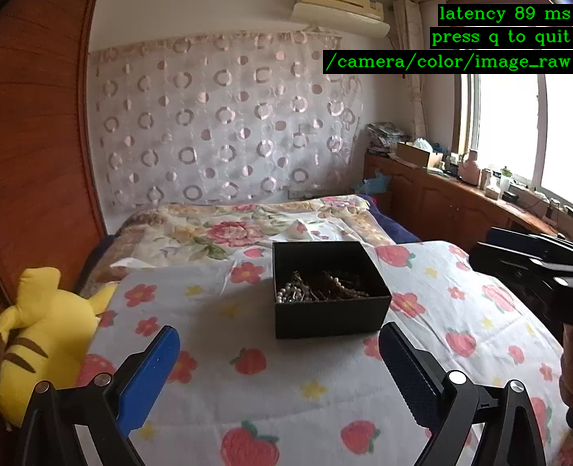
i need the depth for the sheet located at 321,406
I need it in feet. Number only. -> 0.6
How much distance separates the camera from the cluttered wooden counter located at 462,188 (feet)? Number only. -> 4.1
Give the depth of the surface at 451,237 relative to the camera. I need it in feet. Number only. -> 4.5
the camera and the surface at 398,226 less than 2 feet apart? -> No
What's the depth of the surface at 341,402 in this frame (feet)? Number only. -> 0.6
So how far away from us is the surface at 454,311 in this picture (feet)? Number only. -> 1.0
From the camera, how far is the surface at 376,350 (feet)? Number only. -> 0.8
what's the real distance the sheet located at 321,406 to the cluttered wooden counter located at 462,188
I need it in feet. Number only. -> 5.1
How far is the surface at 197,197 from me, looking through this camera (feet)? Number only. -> 6.6
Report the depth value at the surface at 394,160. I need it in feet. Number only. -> 6.1
